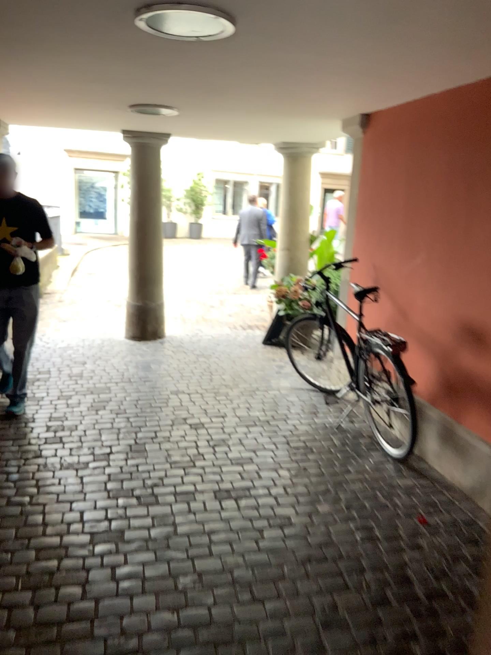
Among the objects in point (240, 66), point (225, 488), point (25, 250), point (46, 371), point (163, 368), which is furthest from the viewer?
point (163, 368)

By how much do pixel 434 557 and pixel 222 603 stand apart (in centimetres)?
96

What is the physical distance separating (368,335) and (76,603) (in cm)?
233

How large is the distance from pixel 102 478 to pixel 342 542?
129cm

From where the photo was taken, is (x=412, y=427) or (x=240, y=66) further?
(x=412, y=427)

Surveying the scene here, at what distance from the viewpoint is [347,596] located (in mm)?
2098

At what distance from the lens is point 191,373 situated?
15.8ft

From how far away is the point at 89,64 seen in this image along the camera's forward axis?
2.76 metres

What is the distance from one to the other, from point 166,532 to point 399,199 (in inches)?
101

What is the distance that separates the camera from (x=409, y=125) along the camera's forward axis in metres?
3.57

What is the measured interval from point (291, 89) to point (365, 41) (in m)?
0.99

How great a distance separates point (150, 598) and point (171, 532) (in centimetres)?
44

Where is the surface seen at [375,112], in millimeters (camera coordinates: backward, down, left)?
(-3971, -1503, -951)

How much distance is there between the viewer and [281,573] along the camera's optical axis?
87.0 inches

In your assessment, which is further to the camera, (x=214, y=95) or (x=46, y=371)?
(x=46, y=371)

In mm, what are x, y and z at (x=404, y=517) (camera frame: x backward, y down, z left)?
(-2686, 962, -781)

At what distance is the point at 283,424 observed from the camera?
3.77 metres

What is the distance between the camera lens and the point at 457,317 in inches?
119

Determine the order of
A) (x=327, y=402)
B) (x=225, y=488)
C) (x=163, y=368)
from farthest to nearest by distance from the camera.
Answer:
(x=163, y=368)
(x=327, y=402)
(x=225, y=488)

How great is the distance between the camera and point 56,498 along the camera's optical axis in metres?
2.70

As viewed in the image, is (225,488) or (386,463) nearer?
(225,488)

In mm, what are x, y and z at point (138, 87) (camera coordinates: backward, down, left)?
(-3324, -1413, 645)

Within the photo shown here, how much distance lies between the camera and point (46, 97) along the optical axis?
3.87 metres
